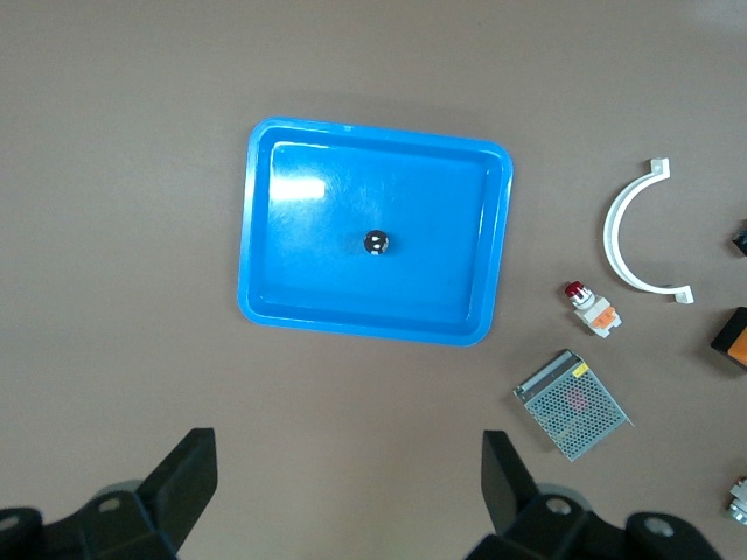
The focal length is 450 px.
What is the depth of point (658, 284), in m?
0.62
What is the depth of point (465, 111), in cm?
58.9
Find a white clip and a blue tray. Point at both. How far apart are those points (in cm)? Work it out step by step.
White clip: pixel (660, 166), depth ≈ 58.8 cm
Blue tray: pixel (328, 183), depth ≈ 59.7 cm
Offset across the image ≈ 43.6 cm
Depth offset = 59.7 − 58.8 = 0.9 cm
Straight-line distance = √(offset across the image² + depth offset²) = √(43.6² + 0.9²) = 43.6 cm
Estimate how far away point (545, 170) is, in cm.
60.1
